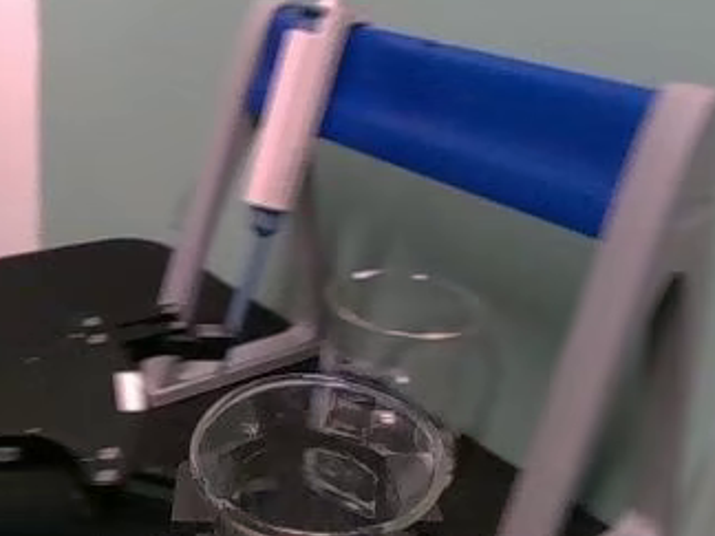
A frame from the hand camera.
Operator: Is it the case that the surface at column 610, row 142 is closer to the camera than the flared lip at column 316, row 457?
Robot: no
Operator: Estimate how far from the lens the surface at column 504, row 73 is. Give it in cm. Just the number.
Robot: 42.4
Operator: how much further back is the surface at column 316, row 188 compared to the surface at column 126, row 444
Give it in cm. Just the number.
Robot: 33.7
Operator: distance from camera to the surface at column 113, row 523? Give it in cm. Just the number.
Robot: 46.9
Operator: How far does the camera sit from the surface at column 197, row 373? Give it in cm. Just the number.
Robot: 60.6
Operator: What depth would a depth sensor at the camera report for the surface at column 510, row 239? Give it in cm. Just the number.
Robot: 55.8
